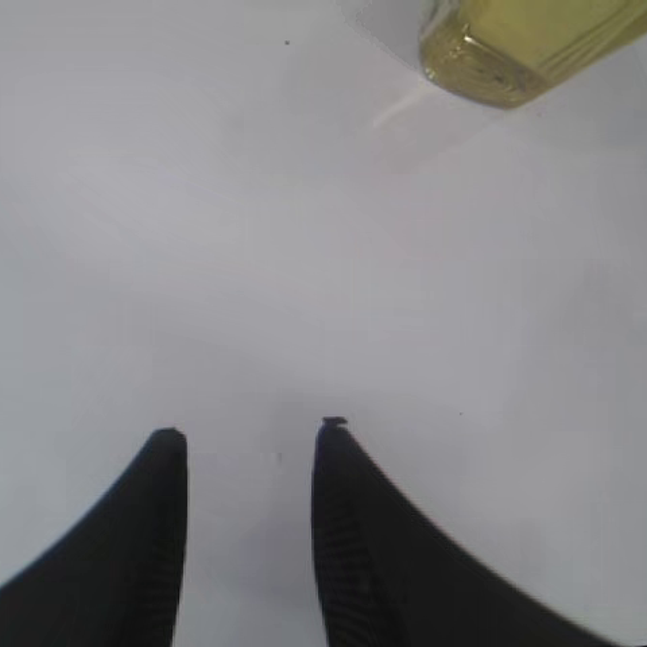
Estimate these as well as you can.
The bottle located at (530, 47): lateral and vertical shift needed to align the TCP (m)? right: 0.108 meters, then up: 0.072 meters
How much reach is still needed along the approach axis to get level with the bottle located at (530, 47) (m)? ~0.174 meters
